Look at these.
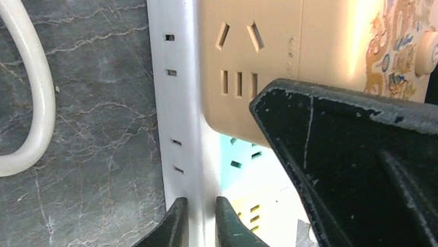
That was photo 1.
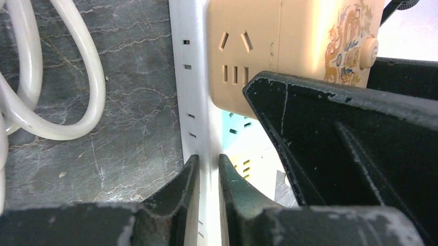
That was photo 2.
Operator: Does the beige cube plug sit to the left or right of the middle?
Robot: right
